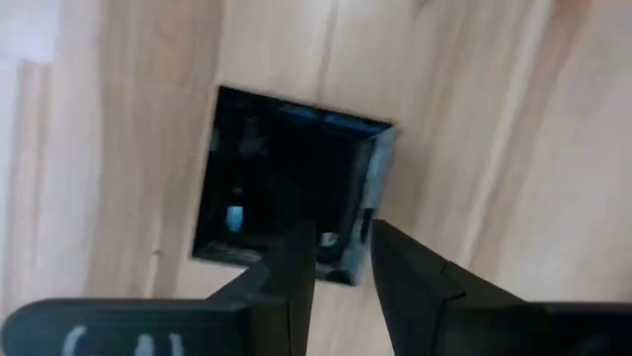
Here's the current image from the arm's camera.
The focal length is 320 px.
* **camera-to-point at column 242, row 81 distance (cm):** 12
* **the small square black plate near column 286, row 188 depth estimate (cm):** 13
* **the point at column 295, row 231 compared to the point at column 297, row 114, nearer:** point at column 295, row 231
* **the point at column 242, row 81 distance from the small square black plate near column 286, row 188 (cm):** 4
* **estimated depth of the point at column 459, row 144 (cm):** 13
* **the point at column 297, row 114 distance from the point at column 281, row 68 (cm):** 2
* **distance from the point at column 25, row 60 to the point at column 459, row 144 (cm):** 17
